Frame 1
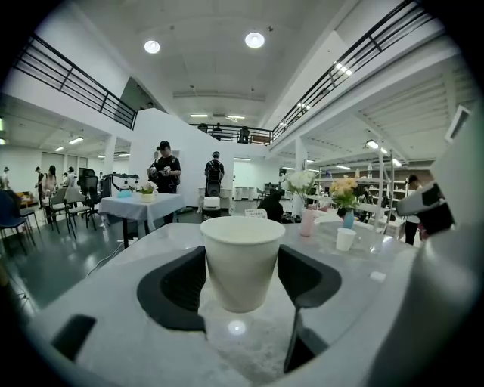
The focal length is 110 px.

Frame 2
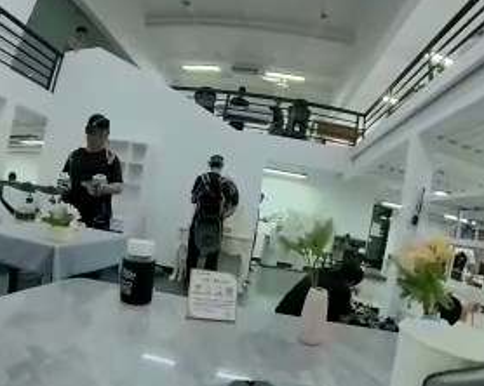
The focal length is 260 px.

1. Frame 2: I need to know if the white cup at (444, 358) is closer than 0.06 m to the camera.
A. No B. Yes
A
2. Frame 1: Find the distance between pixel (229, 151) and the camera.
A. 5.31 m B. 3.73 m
B
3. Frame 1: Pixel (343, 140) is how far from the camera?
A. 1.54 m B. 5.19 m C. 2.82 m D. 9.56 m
C
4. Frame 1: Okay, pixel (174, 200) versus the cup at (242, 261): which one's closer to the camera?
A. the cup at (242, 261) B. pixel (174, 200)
A
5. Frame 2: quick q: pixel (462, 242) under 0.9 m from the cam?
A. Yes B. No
B
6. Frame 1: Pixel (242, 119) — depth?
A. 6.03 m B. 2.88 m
A
